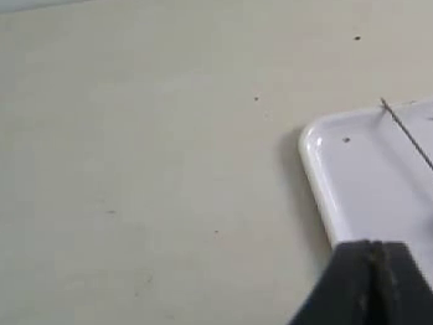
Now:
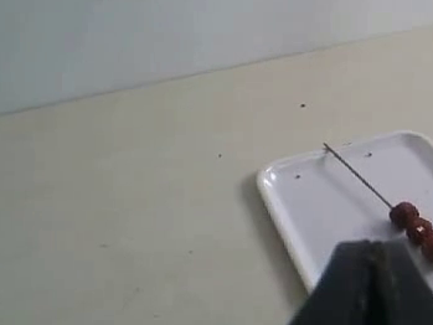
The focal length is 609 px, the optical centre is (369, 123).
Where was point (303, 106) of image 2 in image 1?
[357, 38]
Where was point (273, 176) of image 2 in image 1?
[319, 140]
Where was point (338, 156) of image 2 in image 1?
[397, 120]
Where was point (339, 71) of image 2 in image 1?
out of view
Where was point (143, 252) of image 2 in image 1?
[159, 227]
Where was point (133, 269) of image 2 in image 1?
[147, 251]
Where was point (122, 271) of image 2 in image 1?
[134, 251]
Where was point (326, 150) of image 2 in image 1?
[384, 109]
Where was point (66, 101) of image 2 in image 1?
[74, 1]
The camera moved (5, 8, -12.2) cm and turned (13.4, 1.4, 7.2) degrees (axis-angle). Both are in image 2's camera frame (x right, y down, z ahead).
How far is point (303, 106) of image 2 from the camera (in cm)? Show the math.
Same point in image 1: (357, 38)
Lens distortion: small
Without the rotation = (357, 38) rotated by (-13.4, -1.4, -7.2) degrees = (341, 184)
Shift in y = 184 − 106 = 78 px
Pixels from centre = 184 − 123 = 61 px
Depth = (focal length × move down − pixels from centre × move ahead) ÷ shift = (609 × 8 − 61 × (-12.2)) ÷ 78 = (4872 − (-744.2)) ÷ 78 = 5616.2 ÷ 78 = 72.0 cm
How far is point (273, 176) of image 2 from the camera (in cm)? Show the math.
Same point in image 1: (319, 140)
Lens distortion: small
Without the rotation = (319, 140) rotated by (-13.4, -1.4, -7.2) degrees = (314, 293)
Shift in y = 293 − 176 = 117 px
Pixels from centre = 293 − 123 = 170 px
Depth = (focal length × move down − pixels from centre × move ahead) ÷ shift = (609 × 8 − 170 × (-12.2)) ÷ 117 = (4872 − (-2074)) ÷ 117 = 6946 ÷ 117 = 59.4 cm
